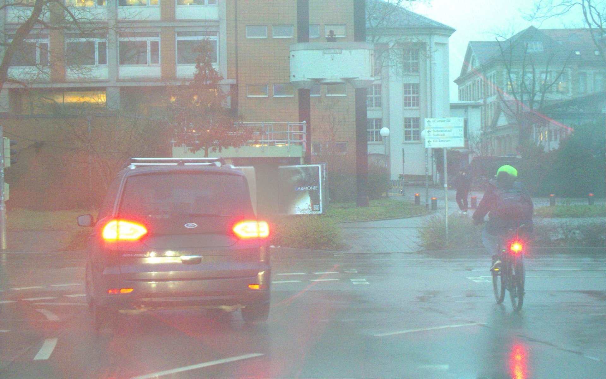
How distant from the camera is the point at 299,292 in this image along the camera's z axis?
10.5 metres

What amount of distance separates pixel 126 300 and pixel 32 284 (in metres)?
0.89

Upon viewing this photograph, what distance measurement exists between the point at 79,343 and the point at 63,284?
0.58 metres

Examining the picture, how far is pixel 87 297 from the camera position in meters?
10.2

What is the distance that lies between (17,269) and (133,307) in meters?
1.14

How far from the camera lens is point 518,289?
484 inches

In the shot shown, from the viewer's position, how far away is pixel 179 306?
10.4 m

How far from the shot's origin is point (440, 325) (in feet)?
40.1

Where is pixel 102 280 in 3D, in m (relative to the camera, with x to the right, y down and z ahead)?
(-1.89, 0.89, 10.28)

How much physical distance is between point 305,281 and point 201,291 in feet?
3.30

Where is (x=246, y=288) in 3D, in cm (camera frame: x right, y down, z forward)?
(-53, 99, 1051)

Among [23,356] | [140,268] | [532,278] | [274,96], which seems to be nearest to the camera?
[23,356]

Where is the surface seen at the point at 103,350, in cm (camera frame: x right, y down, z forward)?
(-186, 154, 1020)

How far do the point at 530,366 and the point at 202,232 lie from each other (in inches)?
165

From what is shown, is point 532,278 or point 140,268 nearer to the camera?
point 140,268

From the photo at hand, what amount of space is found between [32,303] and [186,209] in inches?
66.1

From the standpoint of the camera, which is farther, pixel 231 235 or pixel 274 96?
pixel 274 96

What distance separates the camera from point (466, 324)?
12.0 meters

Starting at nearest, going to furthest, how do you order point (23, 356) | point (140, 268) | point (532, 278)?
1. point (23, 356)
2. point (140, 268)
3. point (532, 278)

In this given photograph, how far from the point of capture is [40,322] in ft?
33.1

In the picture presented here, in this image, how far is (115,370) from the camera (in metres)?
10.2

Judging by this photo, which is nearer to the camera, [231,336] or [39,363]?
[39,363]

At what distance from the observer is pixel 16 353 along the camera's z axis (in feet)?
32.8
